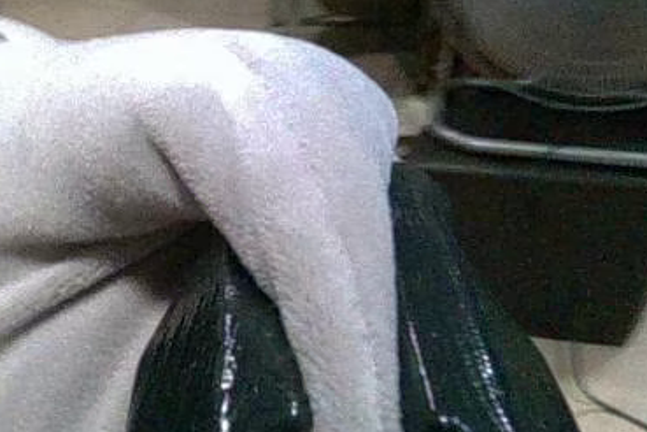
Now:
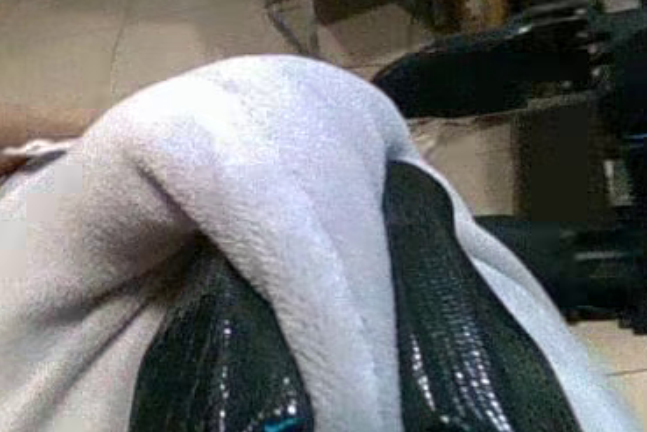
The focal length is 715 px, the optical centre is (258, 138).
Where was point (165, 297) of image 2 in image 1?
on the gripper
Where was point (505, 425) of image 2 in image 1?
on the gripper
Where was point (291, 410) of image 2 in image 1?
on the gripper
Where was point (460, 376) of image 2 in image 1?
on the gripper
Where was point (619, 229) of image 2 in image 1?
moved
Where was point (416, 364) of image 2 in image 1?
on the gripper
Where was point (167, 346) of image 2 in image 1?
on the gripper
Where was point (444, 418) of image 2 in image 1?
on the gripper
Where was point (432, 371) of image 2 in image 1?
on the gripper
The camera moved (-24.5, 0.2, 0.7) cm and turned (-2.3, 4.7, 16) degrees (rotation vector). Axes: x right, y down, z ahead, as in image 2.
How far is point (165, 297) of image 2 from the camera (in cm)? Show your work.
In image 1: it moves with the camera, so can't triangulate
Estimated depth ≈ 8.4 cm
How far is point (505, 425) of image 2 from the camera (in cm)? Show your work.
In image 1: it moves with the camera, so can't triangulate
Estimated depth ≈ 5.7 cm
